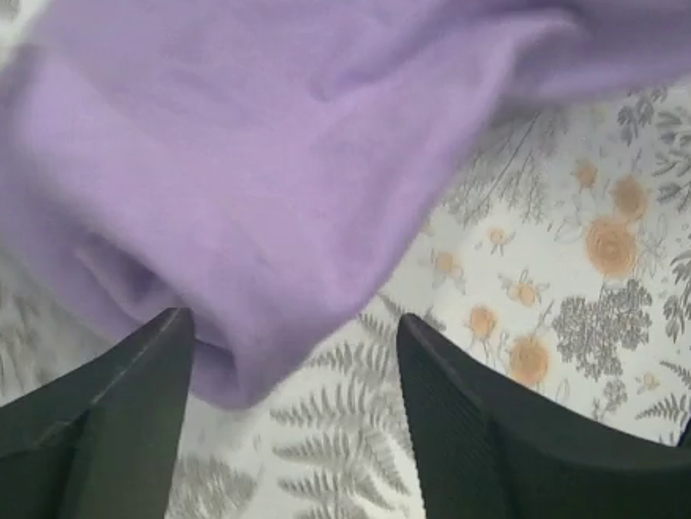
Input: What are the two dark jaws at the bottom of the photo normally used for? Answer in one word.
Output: Gripping
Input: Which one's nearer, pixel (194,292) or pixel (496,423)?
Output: pixel (496,423)
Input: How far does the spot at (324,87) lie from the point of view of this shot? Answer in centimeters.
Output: about 28.8 centimetres
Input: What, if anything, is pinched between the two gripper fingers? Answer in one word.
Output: Nothing
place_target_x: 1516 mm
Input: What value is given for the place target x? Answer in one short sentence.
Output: The place target x is 1516 mm.
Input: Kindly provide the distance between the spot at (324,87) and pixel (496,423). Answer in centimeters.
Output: about 23.1 centimetres
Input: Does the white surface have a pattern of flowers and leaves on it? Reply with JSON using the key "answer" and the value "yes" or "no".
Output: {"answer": "yes"}
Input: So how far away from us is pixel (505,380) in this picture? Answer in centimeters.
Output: about 10.1 centimetres
